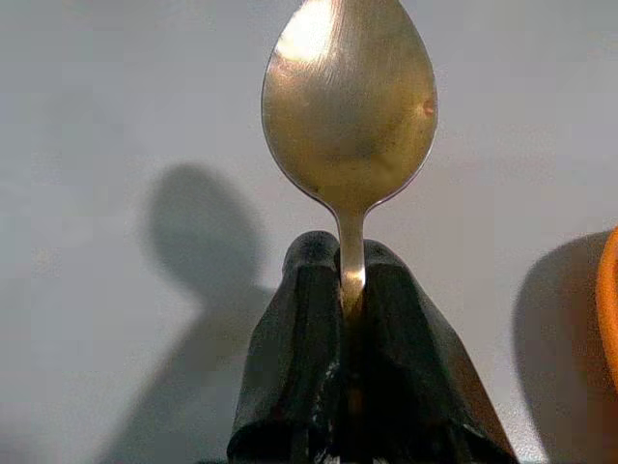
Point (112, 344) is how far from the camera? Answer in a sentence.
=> That's 10.6 cm.
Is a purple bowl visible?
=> no
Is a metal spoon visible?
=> yes
